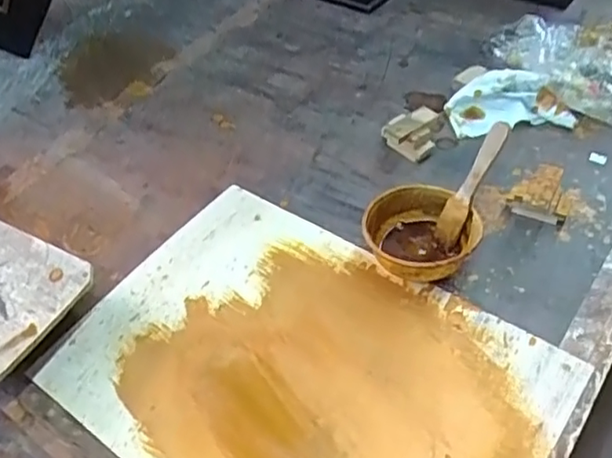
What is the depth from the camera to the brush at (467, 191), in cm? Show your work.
Edges: (499, 122), (441, 245)
True span across the line of sight ≈ 13.8 cm
Apparent span = √((499 - 441)² + (245 - 122)²) = 136 px
Focal length ≈ 630 px
Depth = focal length · true span / apparent span = 630 · 13.8 / 136 = 63.9 cm
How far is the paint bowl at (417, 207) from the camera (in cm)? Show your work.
Edges: (361, 233), (483, 233)
True span across the line of sight ≈ 12.8 cm
Apparent span = 483 - 361 = 122 px
Depth = focal length · true span / apparent span = 630 · 12.8 / 122 = 66.1 cm
